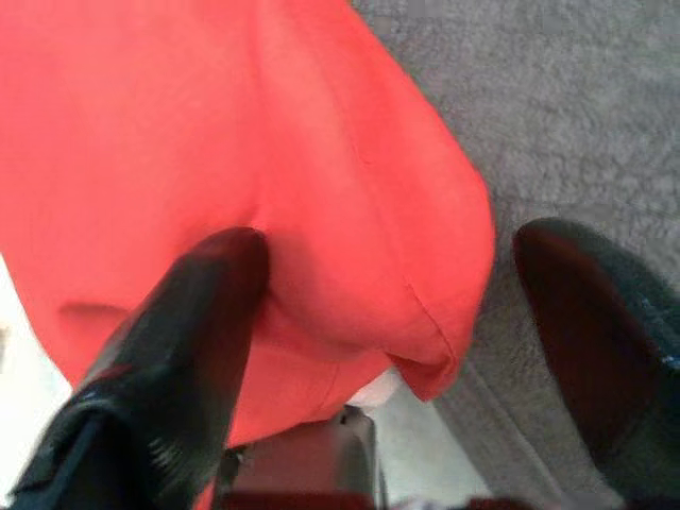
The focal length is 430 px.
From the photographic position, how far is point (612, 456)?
6.9 cm

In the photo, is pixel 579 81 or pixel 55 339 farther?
pixel 55 339

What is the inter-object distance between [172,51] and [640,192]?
0.11m

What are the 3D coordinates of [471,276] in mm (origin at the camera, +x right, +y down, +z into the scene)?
(27, 6, 87)

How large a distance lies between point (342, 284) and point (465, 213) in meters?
0.03

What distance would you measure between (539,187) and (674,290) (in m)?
0.04

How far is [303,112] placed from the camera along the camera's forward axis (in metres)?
0.09

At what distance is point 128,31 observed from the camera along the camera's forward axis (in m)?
0.10

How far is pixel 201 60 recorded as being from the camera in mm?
99

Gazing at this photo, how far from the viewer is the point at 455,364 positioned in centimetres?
9.6

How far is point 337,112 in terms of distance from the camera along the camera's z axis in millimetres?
89

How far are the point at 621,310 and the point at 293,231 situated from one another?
6.1 centimetres

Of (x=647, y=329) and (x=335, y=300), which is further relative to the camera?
(x=335, y=300)

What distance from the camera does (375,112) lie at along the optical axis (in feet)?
0.30

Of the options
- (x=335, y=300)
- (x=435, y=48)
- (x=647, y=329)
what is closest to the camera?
(x=647, y=329)

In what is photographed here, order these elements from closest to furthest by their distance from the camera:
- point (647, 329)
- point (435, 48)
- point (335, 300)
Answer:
point (647, 329) → point (335, 300) → point (435, 48)

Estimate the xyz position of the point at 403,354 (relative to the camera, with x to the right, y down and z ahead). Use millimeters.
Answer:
(14, 23, 94)

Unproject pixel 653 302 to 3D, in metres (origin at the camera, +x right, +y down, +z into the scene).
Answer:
(0.046, 0.008, 0.063)

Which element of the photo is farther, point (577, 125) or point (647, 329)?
point (577, 125)

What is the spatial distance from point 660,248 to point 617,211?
0.038 ft

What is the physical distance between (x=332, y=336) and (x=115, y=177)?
64 mm

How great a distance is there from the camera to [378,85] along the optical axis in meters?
0.09

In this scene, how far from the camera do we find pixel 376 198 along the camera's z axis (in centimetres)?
8.6
